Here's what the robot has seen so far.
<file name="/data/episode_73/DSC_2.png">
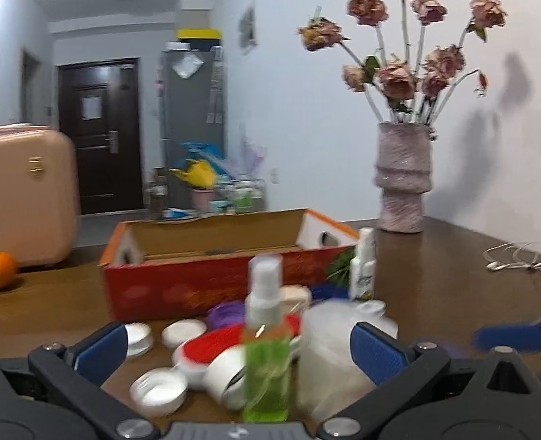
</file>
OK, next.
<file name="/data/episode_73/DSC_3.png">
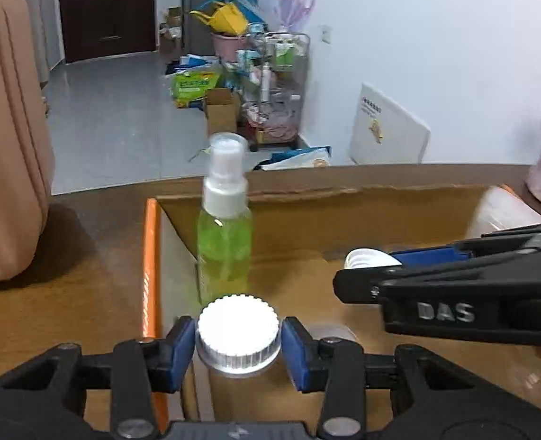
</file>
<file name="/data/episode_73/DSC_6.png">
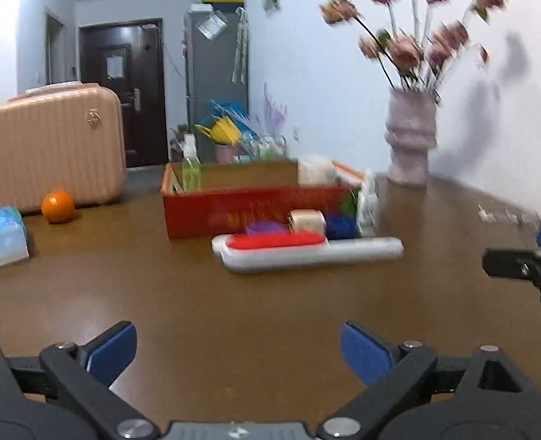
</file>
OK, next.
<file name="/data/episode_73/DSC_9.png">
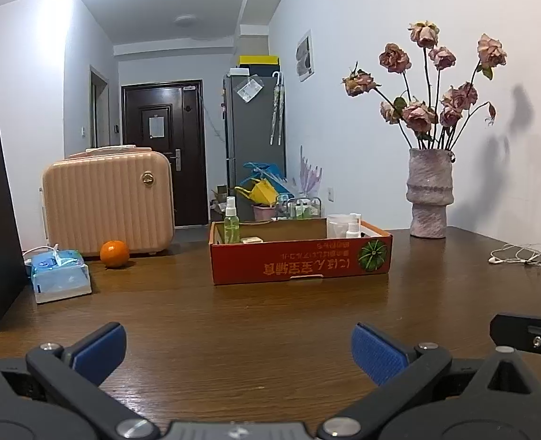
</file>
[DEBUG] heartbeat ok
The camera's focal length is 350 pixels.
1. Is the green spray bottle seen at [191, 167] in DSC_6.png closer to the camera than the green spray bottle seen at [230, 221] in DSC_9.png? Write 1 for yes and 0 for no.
1
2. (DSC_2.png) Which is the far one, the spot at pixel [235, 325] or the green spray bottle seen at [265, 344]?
spot at pixel [235, 325]
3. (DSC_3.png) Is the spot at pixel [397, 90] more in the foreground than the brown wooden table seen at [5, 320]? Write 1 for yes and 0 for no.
0
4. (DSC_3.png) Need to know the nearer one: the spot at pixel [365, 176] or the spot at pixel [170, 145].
spot at pixel [365, 176]
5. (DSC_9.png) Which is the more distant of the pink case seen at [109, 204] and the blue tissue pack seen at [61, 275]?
pink case
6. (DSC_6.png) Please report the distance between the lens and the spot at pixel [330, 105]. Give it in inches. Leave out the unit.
66.3
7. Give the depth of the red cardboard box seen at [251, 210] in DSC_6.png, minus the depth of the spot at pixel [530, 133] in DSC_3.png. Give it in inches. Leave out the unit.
-5.8
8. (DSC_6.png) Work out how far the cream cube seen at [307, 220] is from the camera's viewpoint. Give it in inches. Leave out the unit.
18.5
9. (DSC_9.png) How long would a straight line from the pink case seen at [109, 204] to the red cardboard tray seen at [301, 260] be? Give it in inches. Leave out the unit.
17.4
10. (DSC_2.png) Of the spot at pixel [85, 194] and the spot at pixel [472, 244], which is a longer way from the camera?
spot at pixel [85, 194]
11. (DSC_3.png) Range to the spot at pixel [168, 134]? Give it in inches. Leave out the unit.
82.5
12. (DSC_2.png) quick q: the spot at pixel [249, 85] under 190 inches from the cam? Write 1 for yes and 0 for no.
1
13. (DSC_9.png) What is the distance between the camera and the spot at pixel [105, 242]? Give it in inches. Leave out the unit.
29.2
